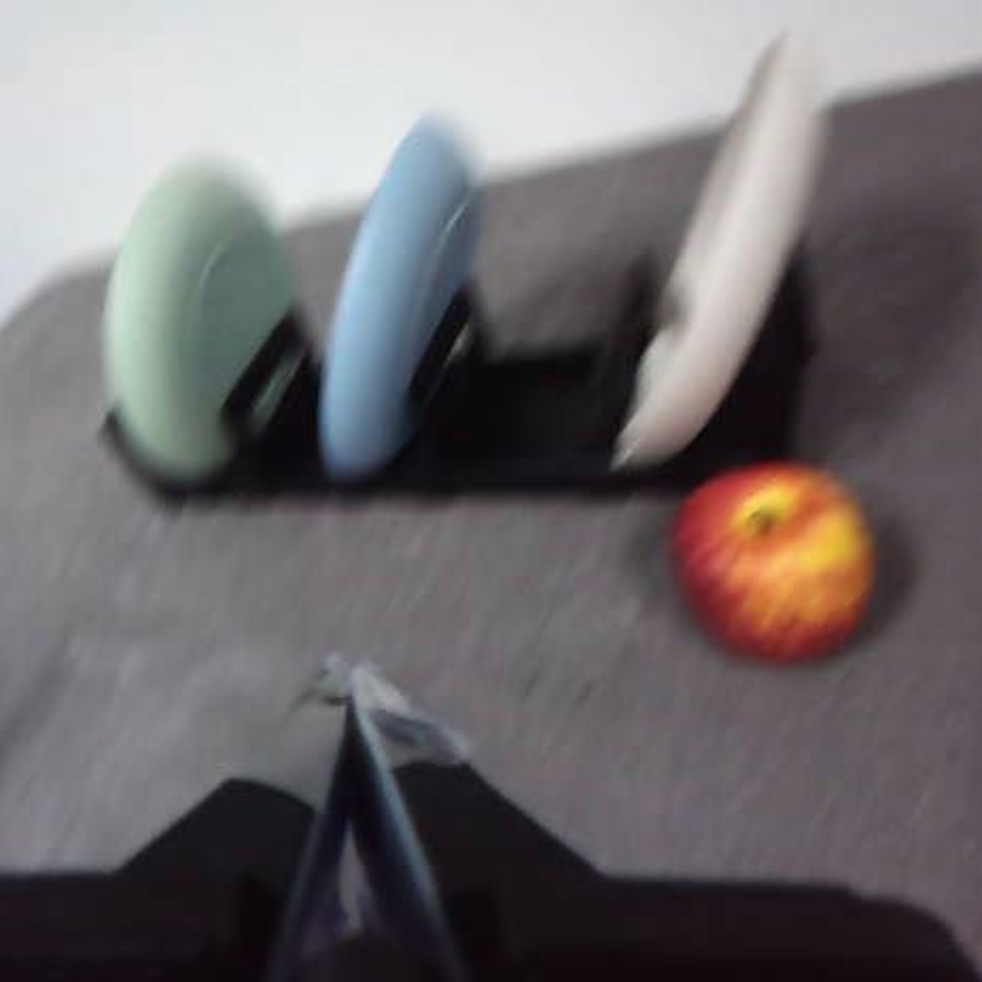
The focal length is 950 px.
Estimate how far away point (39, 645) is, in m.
0.60
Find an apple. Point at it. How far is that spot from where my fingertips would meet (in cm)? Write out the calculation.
Where the fingertips would meet: at (351, 690), depth ≈ 13.4 cm
Apple: at (770, 535), depth ≈ 35.8 cm
Forward = object depth - fingertip depth = 35.8 - 13.4 = 22.4 cm
Right of the fingertips ≈ 15.6 cm
Down from the fingertips ≈ -1.5 cm
Distance = √(forward² + right² + down²) = √(22.4² + 15.6² + (-1.5)²) = 27.3 cm
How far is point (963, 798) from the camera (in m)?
0.33
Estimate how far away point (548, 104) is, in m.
0.78
